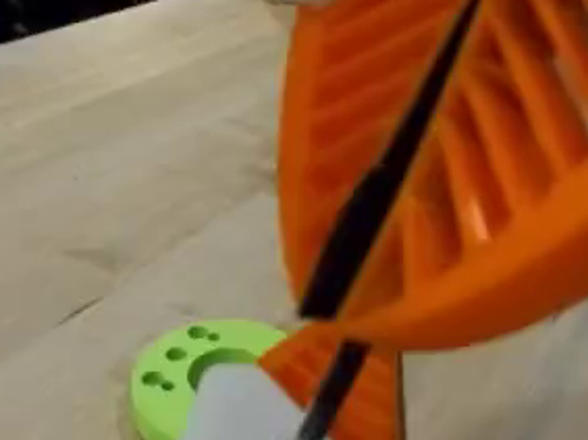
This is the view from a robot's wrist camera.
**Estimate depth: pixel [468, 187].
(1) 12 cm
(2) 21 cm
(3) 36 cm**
1

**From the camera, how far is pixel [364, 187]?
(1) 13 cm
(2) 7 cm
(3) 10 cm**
1

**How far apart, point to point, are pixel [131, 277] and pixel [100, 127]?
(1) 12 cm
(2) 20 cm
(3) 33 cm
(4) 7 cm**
2

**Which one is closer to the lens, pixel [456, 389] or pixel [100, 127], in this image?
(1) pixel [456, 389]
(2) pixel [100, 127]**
1

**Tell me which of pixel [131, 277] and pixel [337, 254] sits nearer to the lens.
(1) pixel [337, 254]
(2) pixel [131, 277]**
1

